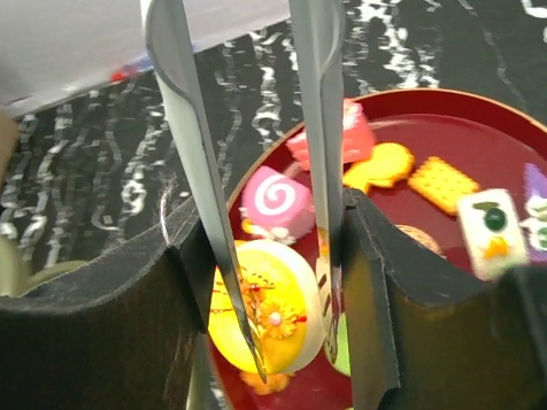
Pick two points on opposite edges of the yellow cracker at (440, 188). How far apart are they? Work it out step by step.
Real size ≈ 3.3 cm
Endpoints: (431, 202), (454, 168)
Size in the image = sqrt((454 - 431)^2 + (202 - 168)^2) = 41 px
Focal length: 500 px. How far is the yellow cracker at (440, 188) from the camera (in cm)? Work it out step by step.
Distance from the camera = focal length * real size / size in the image = 500 * 3.3 / 41 = 40.2 cm
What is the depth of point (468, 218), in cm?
32.4
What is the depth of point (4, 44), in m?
0.610
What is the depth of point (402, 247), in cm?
9.5
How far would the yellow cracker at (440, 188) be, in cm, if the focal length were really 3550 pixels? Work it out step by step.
Distance from the camera = focal length * real size / size in the image = 3550 * 3.3 / 41 = 285.7 cm
